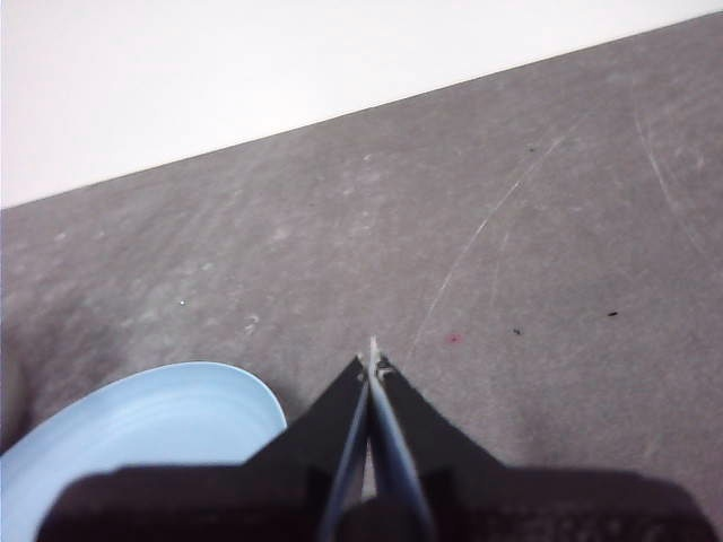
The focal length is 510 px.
gripper line-up move for the plate near (137, 442) = 14.1 cm left / 13.7 cm down
forward reach from the fingertips to the plate near (137, 442) = 13.6 cm
